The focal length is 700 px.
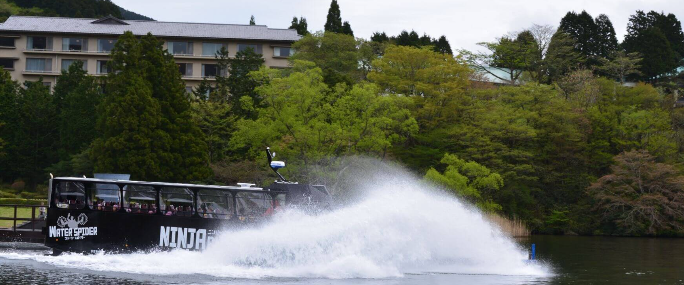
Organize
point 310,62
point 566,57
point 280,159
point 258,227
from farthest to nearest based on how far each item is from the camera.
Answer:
point 566,57, point 310,62, point 280,159, point 258,227

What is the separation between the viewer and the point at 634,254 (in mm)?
38969

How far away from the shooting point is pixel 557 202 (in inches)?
2454

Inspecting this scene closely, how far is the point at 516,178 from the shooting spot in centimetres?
5775

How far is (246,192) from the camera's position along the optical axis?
2438cm

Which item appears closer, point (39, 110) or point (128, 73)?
point (128, 73)

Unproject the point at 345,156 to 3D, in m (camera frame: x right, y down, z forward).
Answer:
(0.22, 1.00, 48.81)

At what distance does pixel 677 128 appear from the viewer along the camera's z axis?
67.6 metres

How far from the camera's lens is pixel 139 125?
52.3 m

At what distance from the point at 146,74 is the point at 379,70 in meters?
20.8

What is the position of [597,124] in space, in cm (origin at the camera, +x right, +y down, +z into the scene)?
(2430, -168, 6619)

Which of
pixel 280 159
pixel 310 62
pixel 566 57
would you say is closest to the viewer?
pixel 280 159

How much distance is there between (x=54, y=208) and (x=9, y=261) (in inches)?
101

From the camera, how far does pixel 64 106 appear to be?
6694 cm

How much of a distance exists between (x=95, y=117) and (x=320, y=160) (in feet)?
86.6

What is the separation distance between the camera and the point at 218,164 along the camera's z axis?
5612 centimetres

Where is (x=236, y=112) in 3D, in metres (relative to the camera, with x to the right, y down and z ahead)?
(-9.55, -2.69, 63.03)

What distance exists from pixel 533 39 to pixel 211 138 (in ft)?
124

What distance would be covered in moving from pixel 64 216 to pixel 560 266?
2124 centimetres

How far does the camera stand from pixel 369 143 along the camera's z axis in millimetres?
50094

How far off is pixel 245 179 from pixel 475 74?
29.2 meters

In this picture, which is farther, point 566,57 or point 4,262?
point 566,57
